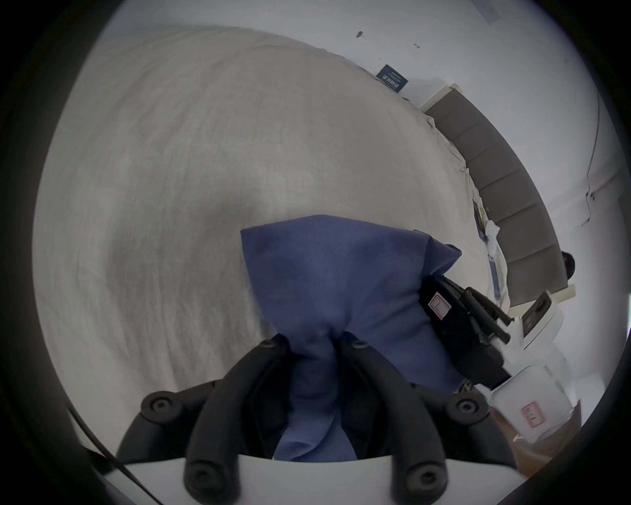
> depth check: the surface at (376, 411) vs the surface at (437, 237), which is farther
The surface at (437, 237) sits farther back.
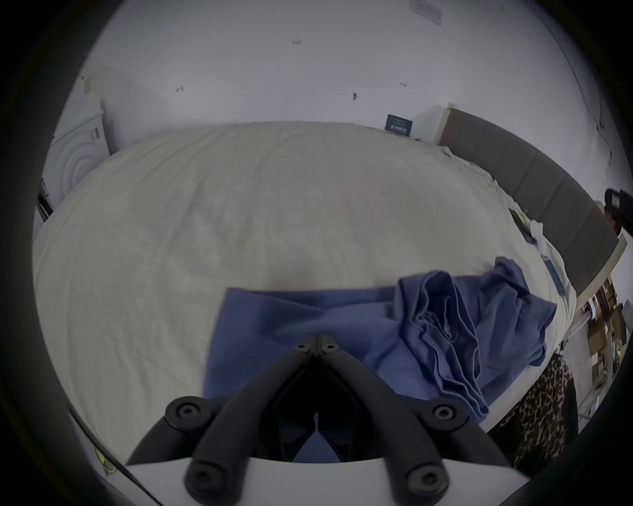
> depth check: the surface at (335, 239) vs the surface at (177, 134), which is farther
The surface at (177, 134) sits farther back.
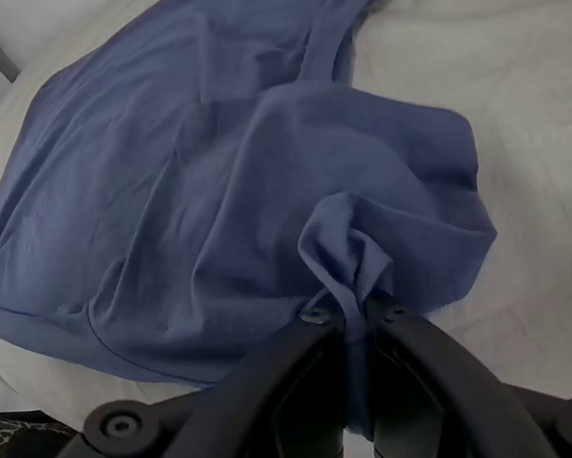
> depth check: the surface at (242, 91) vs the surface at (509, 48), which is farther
The surface at (242, 91) sits farther back.
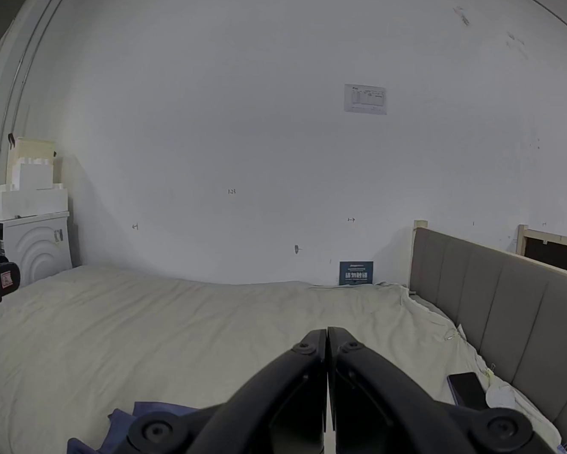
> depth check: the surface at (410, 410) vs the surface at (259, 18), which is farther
The surface at (259, 18) sits farther back.
